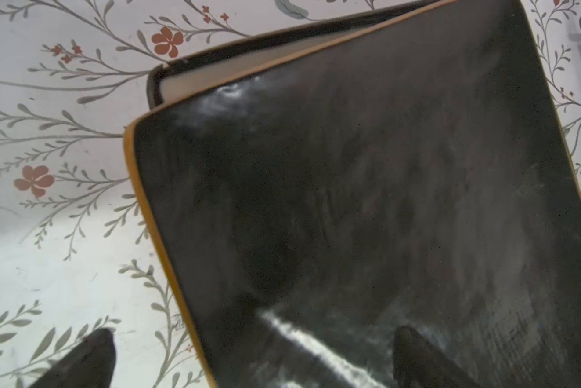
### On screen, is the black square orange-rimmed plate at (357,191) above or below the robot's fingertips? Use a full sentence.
The black square orange-rimmed plate at (357,191) appears above the robot's fingertips in the image.

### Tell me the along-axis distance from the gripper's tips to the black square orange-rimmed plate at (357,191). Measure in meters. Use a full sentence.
The forward distance from the fingertips along the approach axis to the black square orange-rimmed plate at (357,191) is 0.045 m.

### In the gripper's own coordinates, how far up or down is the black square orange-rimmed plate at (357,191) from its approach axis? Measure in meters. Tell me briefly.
Go 0.028 m up.

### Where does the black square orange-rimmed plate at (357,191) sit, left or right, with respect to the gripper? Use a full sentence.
In this image, the black square orange-rimmed plate at (357,191) sits on the gripper's right.

